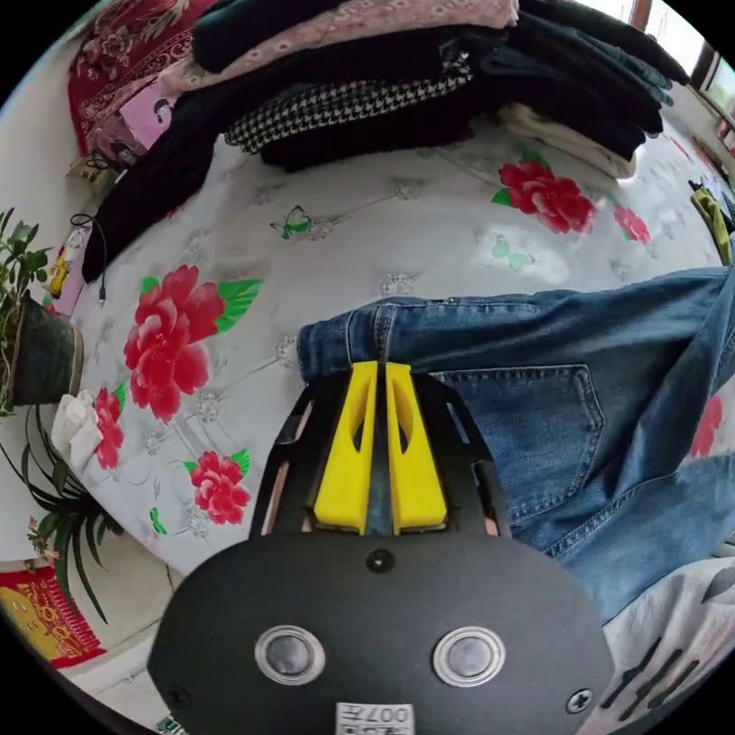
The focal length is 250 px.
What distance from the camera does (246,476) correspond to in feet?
0.68

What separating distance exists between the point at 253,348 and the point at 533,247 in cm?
30.0

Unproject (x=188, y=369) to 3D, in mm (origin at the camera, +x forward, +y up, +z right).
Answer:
(236, -3, -193)

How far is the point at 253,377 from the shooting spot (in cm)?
22.3

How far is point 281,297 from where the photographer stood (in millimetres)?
232

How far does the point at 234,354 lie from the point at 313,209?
177 millimetres

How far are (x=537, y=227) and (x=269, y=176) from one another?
0.34 metres

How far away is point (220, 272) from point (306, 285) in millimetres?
115

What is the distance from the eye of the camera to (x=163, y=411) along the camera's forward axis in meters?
0.23

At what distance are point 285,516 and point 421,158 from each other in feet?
1.18

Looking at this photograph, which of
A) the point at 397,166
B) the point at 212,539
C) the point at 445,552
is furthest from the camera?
the point at 397,166

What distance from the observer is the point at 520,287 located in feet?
0.67

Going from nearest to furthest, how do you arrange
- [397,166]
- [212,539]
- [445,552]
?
[445,552] < [212,539] < [397,166]

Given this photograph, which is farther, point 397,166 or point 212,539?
point 397,166

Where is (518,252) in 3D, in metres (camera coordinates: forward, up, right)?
(0.210, 0.116, 0.150)

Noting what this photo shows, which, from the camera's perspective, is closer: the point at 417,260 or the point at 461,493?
the point at 461,493

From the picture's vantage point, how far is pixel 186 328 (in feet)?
0.80

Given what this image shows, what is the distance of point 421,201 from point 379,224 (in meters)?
0.06

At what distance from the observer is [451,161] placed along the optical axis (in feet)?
0.78

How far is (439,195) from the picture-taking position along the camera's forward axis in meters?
0.23

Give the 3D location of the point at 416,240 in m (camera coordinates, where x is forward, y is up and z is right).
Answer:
(0.225, 0.123, 0.046)

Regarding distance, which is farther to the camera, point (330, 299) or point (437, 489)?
point (330, 299)

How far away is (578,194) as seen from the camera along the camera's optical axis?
0.21 metres
